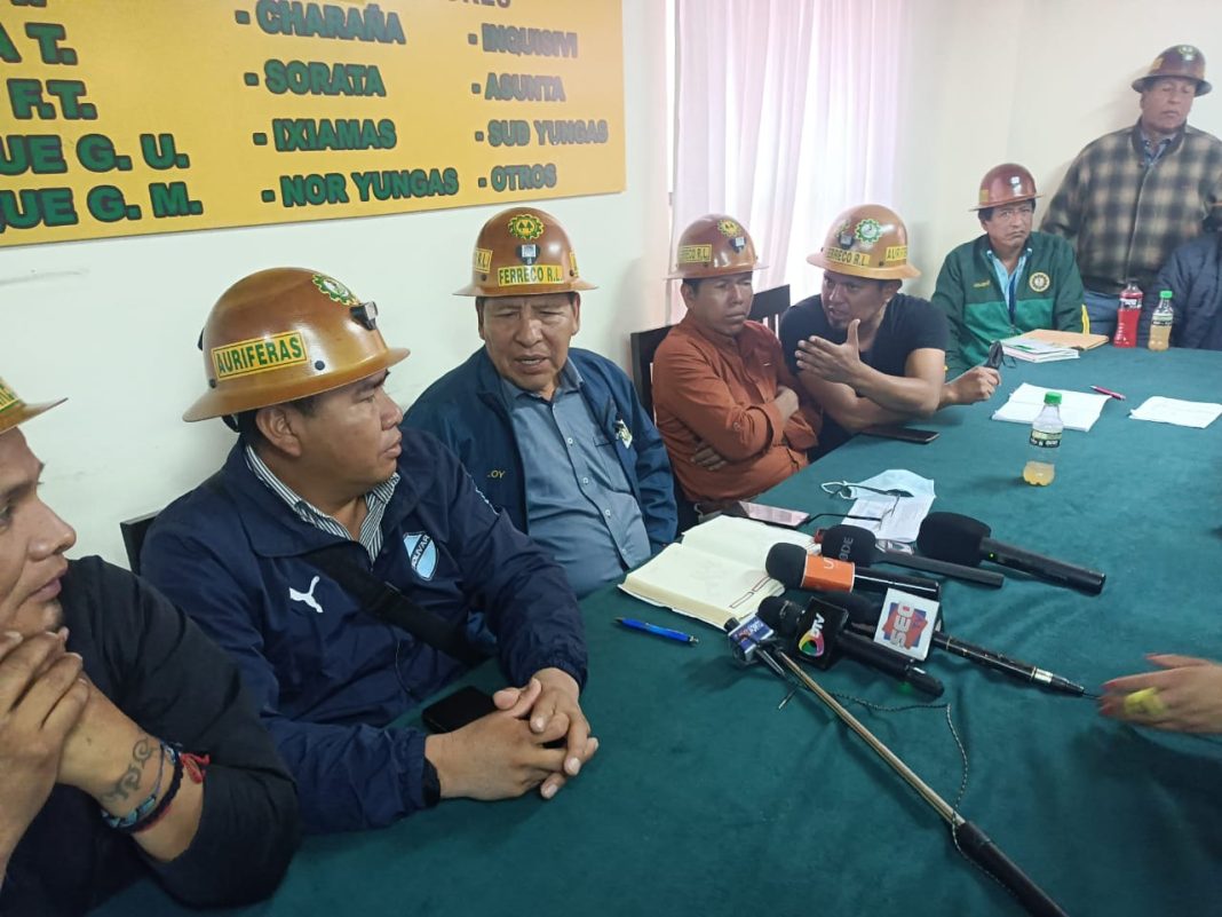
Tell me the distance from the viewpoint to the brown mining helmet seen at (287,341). 1.21m
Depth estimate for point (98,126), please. 1.43m
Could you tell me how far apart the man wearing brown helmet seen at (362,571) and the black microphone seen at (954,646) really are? 0.75m
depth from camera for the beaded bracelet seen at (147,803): 0.89m
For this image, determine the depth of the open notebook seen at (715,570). 1.40m
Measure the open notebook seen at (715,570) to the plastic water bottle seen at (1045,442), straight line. 0.89m
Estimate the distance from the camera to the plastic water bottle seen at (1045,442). 1.91m
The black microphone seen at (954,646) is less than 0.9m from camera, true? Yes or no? no
